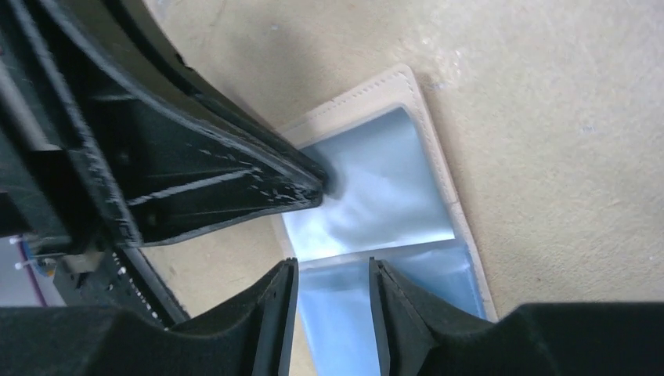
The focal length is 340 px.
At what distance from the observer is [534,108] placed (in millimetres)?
122

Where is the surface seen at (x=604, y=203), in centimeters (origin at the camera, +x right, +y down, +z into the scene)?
(9.2, 0.4, 11.6)

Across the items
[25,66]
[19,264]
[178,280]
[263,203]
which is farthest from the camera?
[19,264]

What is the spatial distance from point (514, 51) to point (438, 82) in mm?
29

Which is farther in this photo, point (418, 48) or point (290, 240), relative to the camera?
point (290, 240)

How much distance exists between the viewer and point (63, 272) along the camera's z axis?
0.353 metres

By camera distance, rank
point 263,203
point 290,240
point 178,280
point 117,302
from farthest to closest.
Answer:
1. point 117,302
2. point 178,280
3. point 290,240
4. point 263,203

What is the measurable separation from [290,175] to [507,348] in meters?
0.120

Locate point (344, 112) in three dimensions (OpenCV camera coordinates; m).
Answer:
(0.003, -0.038, 0.162)

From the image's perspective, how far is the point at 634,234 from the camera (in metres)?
0.114

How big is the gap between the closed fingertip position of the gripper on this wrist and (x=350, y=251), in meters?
0.026

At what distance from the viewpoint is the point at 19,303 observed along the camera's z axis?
0.443 meters

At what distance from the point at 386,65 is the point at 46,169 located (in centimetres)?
13.2

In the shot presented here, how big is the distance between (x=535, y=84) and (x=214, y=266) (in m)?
0.213

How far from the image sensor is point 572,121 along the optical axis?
11.7 cm

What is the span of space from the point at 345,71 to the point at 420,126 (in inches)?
1.77

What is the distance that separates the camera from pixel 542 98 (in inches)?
4.75

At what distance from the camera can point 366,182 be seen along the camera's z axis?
0.525 feet

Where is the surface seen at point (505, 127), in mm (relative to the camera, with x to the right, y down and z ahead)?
(63, -25, 128)

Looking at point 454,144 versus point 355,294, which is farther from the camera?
point 355,294

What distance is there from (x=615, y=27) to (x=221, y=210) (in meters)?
0.160

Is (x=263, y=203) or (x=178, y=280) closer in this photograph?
(x=263, y=203)

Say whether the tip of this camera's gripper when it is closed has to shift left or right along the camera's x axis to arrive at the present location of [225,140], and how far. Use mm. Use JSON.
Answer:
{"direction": "left", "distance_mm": 41}

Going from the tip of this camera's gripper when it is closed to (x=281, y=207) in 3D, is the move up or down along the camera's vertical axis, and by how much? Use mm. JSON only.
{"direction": "up", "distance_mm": 20}

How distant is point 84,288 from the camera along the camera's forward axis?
33.9 cm

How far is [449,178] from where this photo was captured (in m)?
0.141

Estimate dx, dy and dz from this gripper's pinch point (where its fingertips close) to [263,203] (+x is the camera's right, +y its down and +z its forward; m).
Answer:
(-0.032, -0.021, 0.006)
